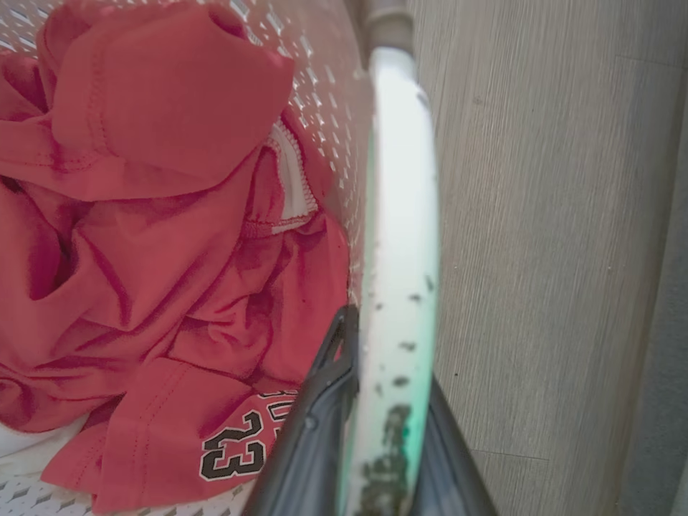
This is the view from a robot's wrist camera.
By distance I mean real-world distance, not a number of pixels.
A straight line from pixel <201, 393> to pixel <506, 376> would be 0.208 m long.
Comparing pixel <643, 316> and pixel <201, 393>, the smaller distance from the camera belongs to pixel <201, 393>.
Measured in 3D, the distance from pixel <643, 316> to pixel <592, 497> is 0.141 m.
